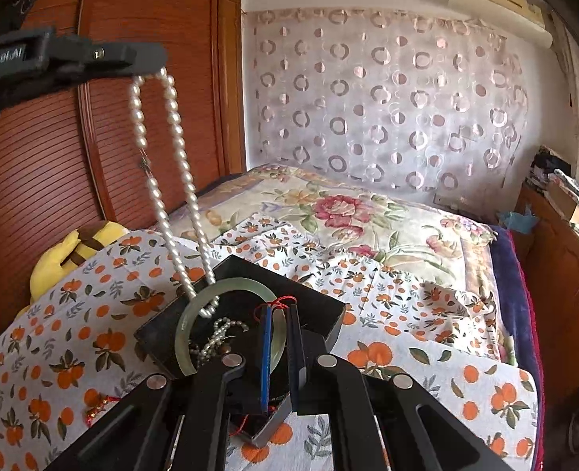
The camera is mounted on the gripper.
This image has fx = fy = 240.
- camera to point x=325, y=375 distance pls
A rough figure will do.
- 7 cm
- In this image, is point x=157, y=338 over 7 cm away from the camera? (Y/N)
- Y
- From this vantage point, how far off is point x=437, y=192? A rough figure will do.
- 171 cm
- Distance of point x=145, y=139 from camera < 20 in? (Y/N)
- N
